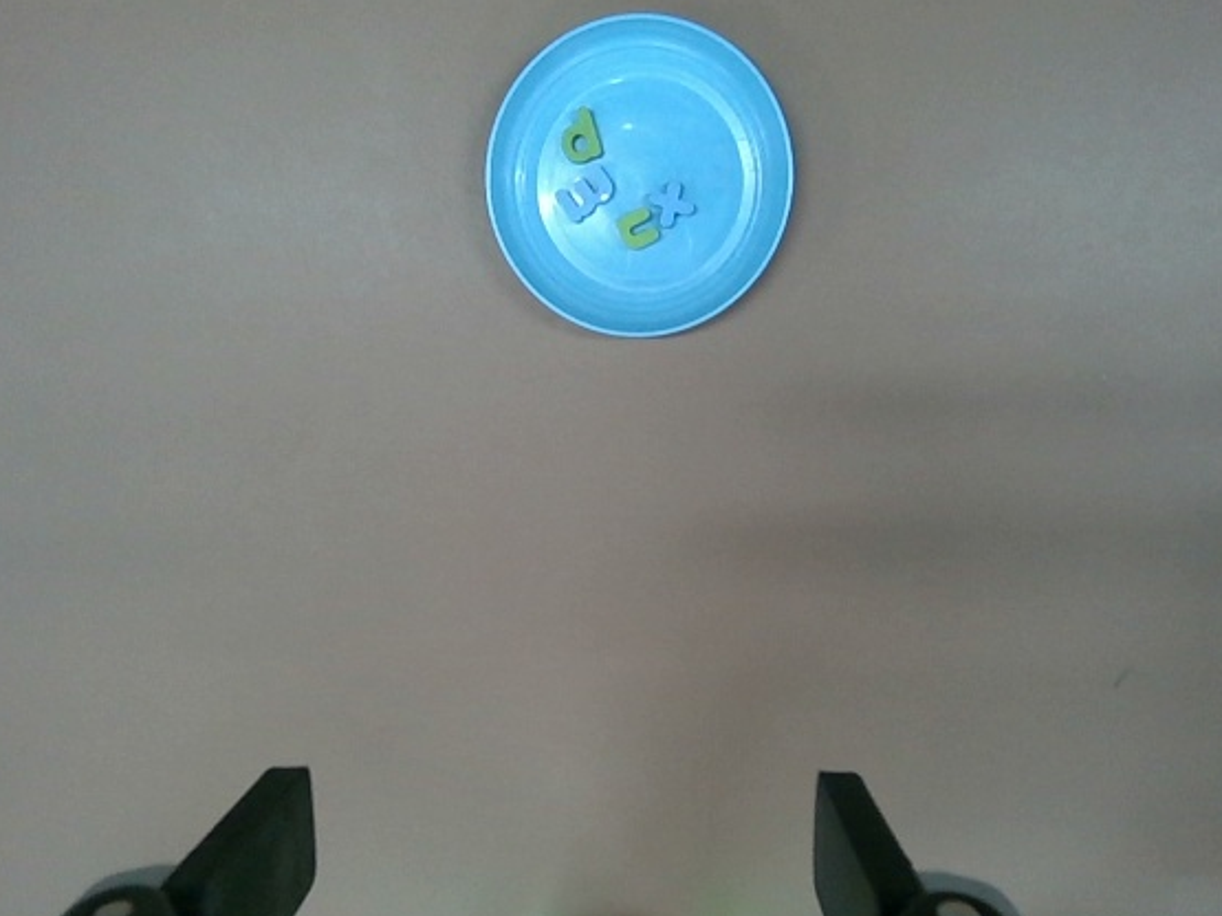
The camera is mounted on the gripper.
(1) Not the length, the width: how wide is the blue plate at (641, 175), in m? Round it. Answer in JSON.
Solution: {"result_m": 0.20}
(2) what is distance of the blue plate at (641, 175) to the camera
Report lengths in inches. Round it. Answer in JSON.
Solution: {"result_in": 22}
